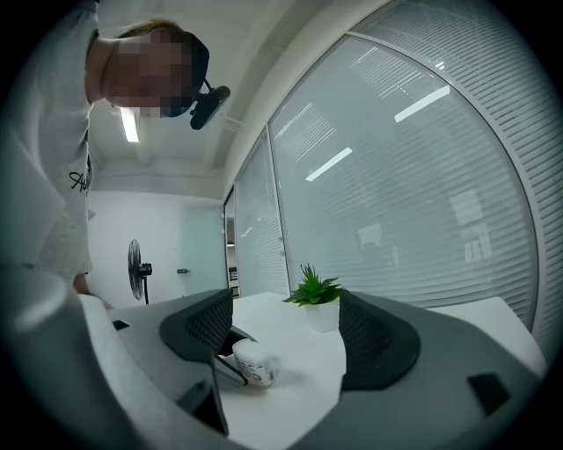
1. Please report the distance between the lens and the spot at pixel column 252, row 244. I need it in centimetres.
128.6 cm or so.
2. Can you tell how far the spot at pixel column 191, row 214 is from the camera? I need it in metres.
About 2.192 m.
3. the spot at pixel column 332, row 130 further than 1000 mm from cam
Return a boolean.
false
